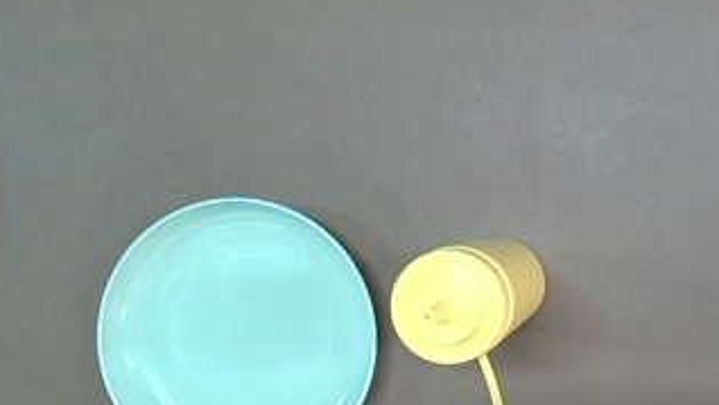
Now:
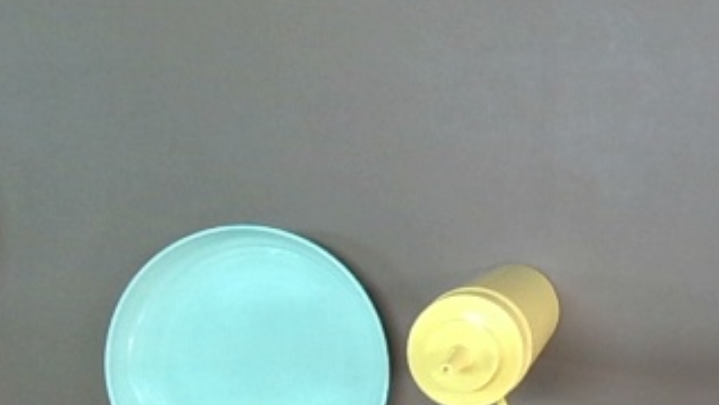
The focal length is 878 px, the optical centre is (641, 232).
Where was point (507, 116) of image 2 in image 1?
[495, 93]
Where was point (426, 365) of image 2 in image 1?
[408, 317]
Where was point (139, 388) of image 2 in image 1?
[130, 357]
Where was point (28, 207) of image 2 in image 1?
[25, 181]
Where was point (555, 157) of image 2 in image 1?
[541, 133]
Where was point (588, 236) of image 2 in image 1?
[574, 210]
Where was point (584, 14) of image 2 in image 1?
out of view
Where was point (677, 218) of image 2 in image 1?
[660, 193]
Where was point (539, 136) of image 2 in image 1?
[526, 113]
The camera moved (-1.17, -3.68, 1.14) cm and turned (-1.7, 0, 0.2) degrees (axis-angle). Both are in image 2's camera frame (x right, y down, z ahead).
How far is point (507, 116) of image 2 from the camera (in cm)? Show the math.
In image 1: (495, 93)
Lens distortion: small
Corrected for the turn = (495, 93) rotated by (1.7, 0, -0.2) degrees = (494, 67)
Parallax in y = 67 - 116 = -49 px
Pixels from centre = 67 - 232 = -165 px
Depth = (focal length × move down - pixels from centre × move ahead) / parallax = (878 × (-3.68) - (-165) × 1.14) / (-49) = (-3231.04 - (-188.1)) / (-49) = -3042.94 / (-49) = 62.1 cm
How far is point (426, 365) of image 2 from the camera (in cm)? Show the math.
In image 1: (408, 317)
Lens distortion: small
Corrected for the turn = (408, 317) rotated by (1.7, 0, -0.2) degrees = (409, 292)
Parallax in y = 292 - 365 = -73 px
Pixels from centre = 292 - 232 = 60 px
Depth = (focal length × move down - pixels from centre × move ahead) / parallax = (878 × (-3.68) - 60 × 1.14) / (-73) = (-3231.04 - 68.4) / (-73) = -3299.44 / (-73) = 45.2 cm
